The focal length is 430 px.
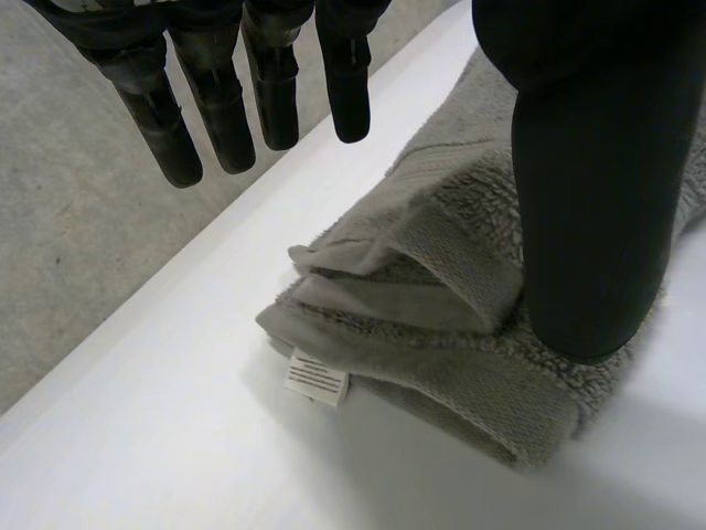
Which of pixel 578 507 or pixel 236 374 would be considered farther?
pixel 236 374

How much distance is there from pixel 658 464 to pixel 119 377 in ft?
1.434

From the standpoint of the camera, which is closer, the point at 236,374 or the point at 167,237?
the point at 236,374

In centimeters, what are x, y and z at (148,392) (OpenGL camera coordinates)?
(-17.7, -10.7, -37.1)

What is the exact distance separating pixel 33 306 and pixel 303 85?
53.1 cm

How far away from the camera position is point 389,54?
84.4 centimetres

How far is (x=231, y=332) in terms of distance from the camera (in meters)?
0.371

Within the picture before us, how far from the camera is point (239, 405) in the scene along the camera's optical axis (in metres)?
0.295

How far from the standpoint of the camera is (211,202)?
0.684 meters

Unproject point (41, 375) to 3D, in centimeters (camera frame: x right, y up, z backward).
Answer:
(-42.1, -14.4, -57.7)

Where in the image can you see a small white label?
(316, 374)

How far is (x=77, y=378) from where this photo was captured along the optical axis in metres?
0.493

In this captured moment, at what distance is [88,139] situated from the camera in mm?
584

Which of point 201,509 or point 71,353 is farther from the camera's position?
point 71,353

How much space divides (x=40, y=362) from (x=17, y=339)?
0.138 ft

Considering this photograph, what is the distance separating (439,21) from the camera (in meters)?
0.858

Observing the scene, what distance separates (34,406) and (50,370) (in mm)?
84

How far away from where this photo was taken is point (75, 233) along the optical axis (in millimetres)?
586
